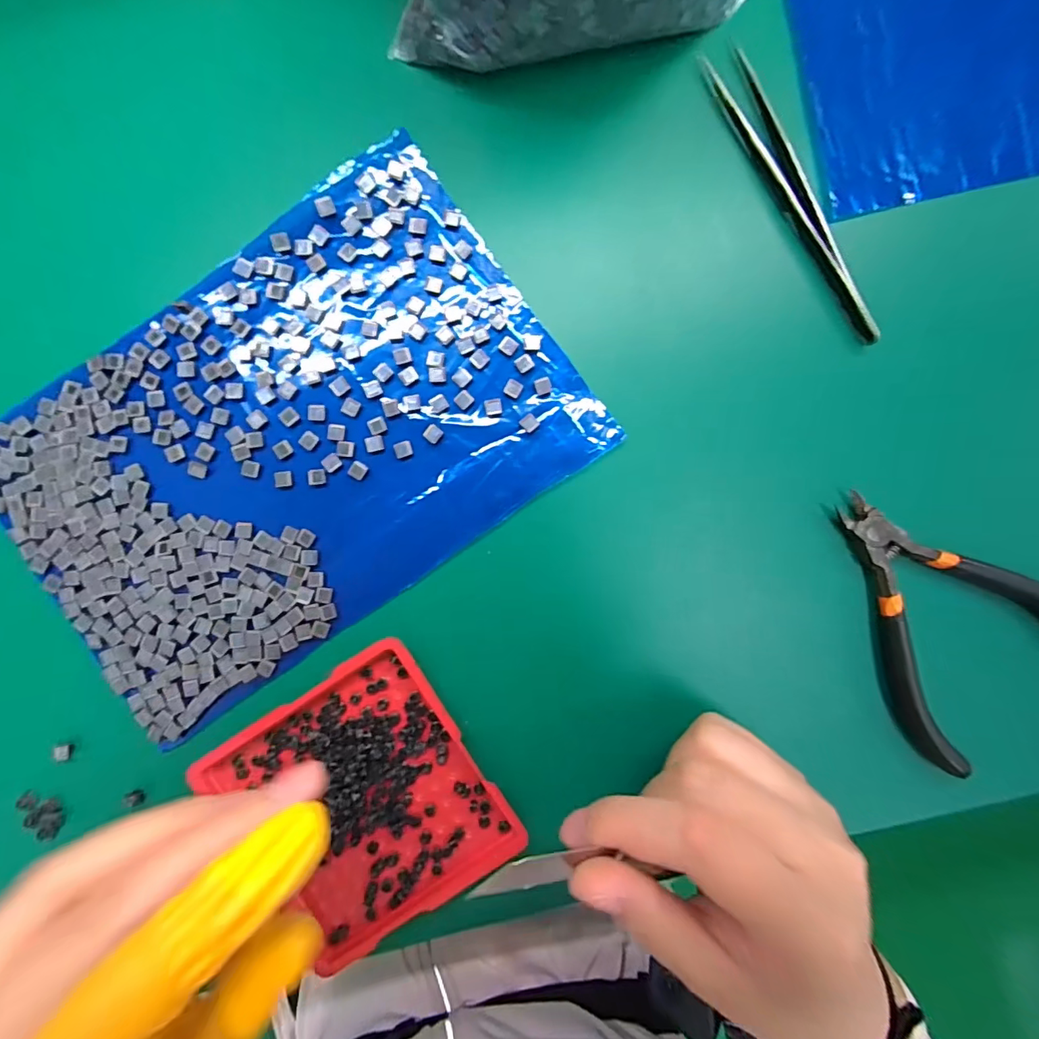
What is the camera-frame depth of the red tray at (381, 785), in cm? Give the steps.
Edge pixels: (194, 792), (408, 649)
True size across the view ~ 10.4 cm
Size in pixels = sqrt((408 - 194)**2 + (792 - 649)**2) = 257 px
Focal length ~ 470 px
Depth = focal length * true size / size in pixels = 470 * 10.4 / 257 = 19.0 cm
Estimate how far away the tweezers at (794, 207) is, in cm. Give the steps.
Edge pixels: (734, 54), (879, 337)
True size across the view ~ 12.7 cm
Size in pixels = sqrt((879 - 734)**2 + (337 - 54)**2) = 318 px
Depth = focal length * true size / size in pixels = 470 * 12.7 / 318 = 18.8 cm
